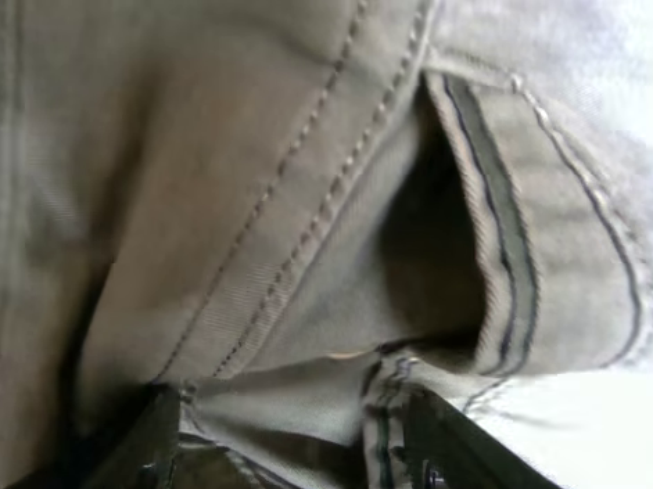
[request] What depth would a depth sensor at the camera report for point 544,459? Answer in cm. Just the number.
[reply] 13.3
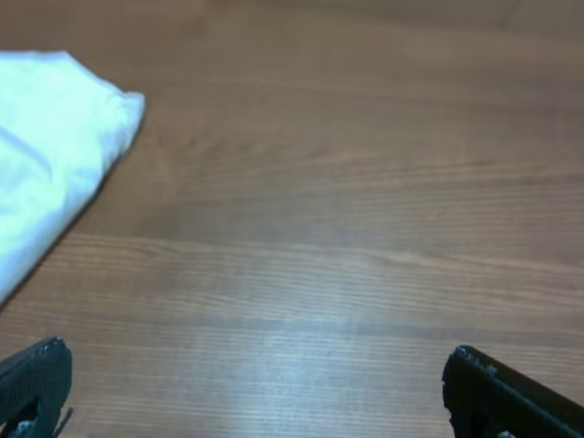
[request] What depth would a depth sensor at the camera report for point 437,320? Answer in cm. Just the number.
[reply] 36.2
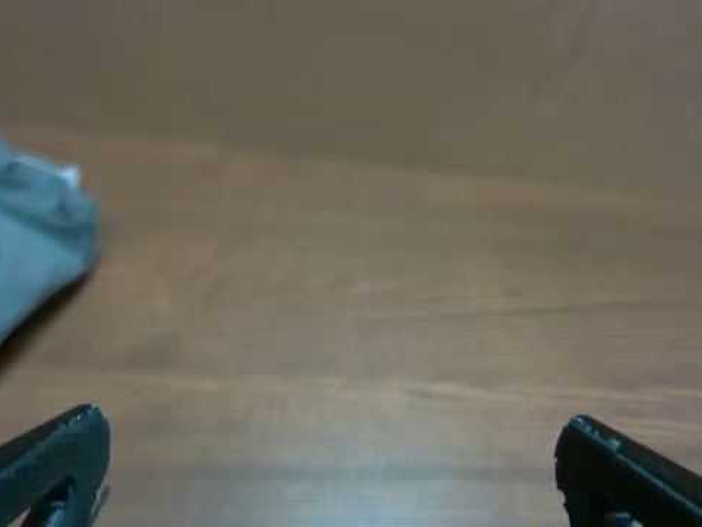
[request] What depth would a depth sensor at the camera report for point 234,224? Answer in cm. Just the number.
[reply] 50.2
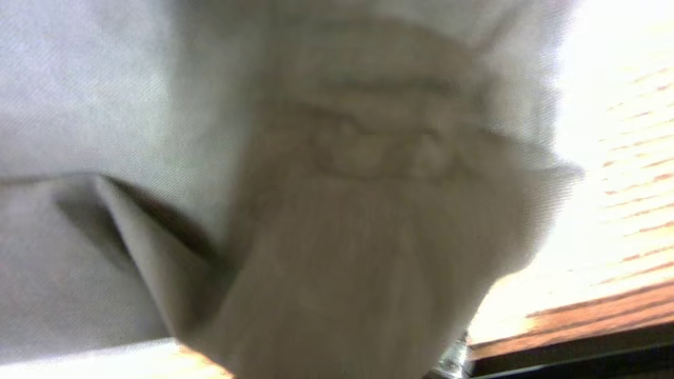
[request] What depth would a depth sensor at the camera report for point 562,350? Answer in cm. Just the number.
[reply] 9.5
